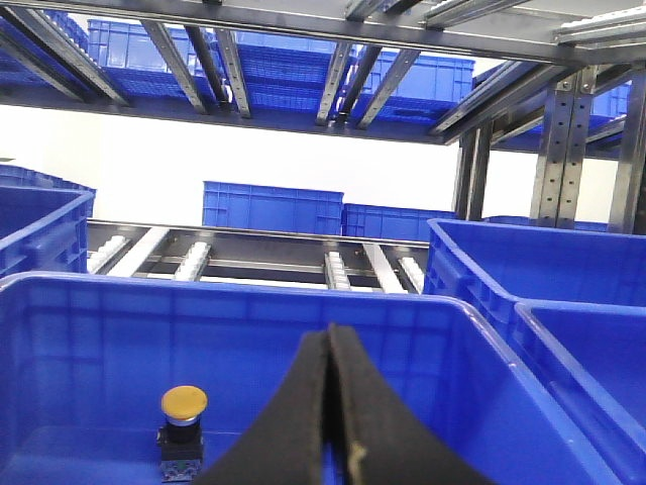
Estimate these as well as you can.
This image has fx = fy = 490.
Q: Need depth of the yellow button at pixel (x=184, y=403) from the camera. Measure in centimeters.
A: 41.1 cm
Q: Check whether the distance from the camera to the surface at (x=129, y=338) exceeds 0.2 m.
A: yes
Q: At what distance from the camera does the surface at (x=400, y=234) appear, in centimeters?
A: 143.0 cm
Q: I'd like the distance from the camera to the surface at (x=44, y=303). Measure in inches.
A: 17.2 in
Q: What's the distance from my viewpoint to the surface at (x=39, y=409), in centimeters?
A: 46.1 cm
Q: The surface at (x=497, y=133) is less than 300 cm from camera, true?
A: yes
